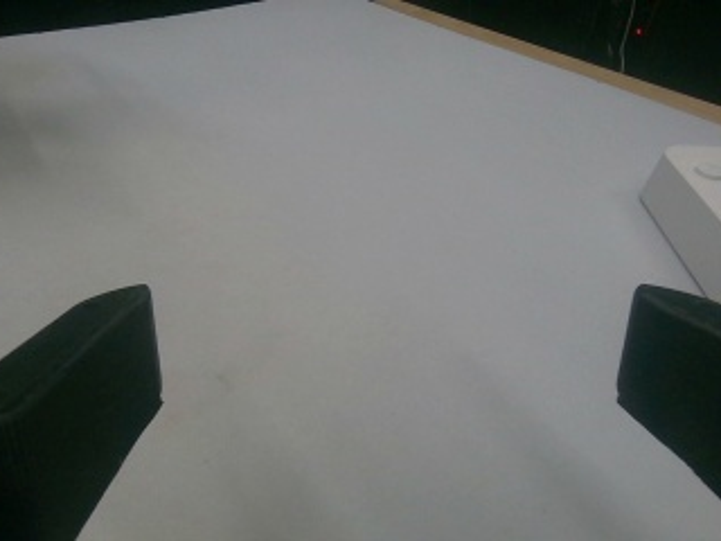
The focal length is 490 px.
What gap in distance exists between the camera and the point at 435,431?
0.582ft

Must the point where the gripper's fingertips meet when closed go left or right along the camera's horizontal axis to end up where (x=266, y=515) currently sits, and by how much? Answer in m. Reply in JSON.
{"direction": "left", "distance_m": 0.032}

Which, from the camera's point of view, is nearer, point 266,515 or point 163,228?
point 266,515

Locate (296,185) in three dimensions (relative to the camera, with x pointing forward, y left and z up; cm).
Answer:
(29.4, 3.9, 5.1)

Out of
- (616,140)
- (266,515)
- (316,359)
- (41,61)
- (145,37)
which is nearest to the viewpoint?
(266,515)

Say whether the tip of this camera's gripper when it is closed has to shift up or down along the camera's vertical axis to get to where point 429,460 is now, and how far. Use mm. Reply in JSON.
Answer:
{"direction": "down", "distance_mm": 59}

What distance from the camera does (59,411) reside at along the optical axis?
0.06 m

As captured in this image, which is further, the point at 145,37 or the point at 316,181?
the point at 145,37

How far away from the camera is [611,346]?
0.21 meters

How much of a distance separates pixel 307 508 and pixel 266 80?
1.184 feet

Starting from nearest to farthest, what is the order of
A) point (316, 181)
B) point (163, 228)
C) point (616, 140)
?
point (163, 228) < point (316, 181) < point (616, 140)

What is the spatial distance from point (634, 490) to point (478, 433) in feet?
0.17

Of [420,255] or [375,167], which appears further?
[375,167]

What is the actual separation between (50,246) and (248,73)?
0.847ft

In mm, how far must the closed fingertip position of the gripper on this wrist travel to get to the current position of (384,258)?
136

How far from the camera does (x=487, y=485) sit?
0.537 ft

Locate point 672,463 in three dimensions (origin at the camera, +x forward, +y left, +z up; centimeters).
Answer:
(17.5, -10.8, -6.7)

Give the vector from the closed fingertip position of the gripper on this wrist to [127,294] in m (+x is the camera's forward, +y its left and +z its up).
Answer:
(-0.030, 0.043, 0.002)

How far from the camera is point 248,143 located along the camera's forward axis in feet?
1.08

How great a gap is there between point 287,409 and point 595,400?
0.12 m

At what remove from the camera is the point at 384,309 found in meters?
0.22

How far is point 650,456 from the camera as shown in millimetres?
176

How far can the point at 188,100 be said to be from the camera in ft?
1.24

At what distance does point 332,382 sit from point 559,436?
8.5 centimetres

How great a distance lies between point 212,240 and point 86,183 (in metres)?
0.10

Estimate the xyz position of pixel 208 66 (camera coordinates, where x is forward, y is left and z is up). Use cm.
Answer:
(43.6, 13.8, 18.5)

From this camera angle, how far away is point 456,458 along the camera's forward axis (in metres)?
0.17
